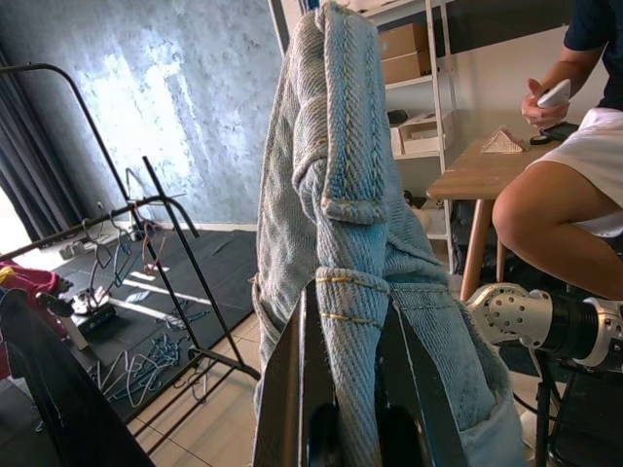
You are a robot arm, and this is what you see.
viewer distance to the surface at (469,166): 104 centimetres.
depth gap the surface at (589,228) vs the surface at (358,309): 73 centimetres.
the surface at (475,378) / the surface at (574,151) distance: 86 centimetres.
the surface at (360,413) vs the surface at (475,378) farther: The surface at (475,378).
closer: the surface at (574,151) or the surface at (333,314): The surface at (333,314).
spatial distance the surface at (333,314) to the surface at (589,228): 92 centimetres.
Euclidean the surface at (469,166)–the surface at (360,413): 108 centimetres.
